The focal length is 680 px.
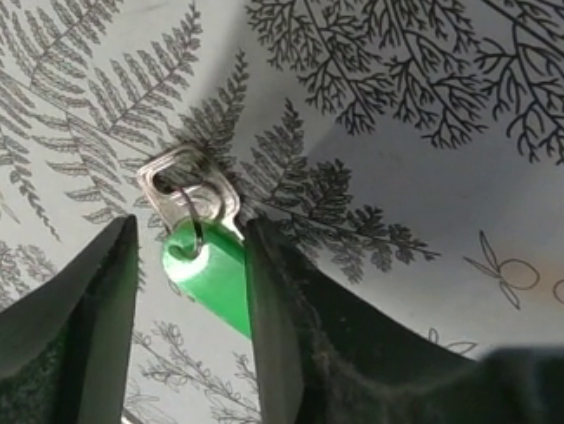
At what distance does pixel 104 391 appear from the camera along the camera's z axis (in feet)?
0.329

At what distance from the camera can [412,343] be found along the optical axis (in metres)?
0.085

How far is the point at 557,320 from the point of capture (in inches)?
5.17

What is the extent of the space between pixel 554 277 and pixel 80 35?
0.104 metres

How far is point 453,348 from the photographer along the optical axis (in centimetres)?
14.7

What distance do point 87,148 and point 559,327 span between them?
10.8 cm

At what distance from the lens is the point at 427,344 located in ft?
0.273

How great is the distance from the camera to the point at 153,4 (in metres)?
0.127

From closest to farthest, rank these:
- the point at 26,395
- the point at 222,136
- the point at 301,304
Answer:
the point at 26,395, the point at 301,304, the point at 222,136

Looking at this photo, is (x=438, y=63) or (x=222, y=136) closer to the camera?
(x=438, y=63)

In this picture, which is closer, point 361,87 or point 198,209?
point 361,87

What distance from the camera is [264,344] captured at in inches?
4.82

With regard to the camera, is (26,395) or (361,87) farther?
(361,87)

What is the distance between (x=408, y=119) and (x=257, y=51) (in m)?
0.030

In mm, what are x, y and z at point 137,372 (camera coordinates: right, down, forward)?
(-46, 51, 219)

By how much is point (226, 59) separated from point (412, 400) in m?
0.093

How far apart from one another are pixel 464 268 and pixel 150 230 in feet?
0.253

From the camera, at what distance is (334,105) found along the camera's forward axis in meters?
0.124

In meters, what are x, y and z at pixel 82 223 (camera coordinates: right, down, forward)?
(-0.055, 0.003, 0.183)

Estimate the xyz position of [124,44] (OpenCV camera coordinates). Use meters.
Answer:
(-0.033, -0.035, 0.137)

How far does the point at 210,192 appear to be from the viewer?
0.492 ft

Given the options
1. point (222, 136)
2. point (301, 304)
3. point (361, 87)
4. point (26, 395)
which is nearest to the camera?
point (26, 395)
